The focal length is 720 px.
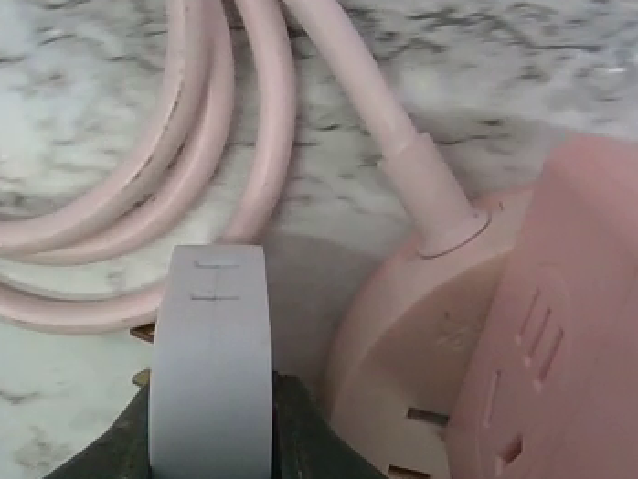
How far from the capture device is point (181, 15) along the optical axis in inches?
5.32

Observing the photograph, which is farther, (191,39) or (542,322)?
(191,39)

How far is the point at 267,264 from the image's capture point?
5.90 inches

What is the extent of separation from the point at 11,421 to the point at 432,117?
120 mm

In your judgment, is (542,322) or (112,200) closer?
(542,322)

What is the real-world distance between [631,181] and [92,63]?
9.8 centimetres

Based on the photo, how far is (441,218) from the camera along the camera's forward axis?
0.436ft

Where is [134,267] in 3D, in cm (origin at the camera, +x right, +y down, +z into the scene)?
(-4.0, 0.6, 15.2)

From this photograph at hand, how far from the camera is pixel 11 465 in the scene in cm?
17.0

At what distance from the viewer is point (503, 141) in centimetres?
14.0

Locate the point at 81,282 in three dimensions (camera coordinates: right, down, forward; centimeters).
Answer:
(-5.2, 0.9, 15.4)

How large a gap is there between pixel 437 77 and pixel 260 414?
2.87 inches

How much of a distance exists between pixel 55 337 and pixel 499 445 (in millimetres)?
100

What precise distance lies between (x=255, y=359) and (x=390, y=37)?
6.7 cm

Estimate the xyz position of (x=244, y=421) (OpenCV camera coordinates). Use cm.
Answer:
(-1.0, 2.5, 9.8)

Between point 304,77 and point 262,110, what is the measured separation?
0.01m

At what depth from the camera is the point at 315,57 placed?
5.41 inches

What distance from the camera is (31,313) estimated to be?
0.509 ft

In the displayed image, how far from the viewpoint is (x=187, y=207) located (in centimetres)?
14.7

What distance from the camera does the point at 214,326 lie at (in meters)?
0.11
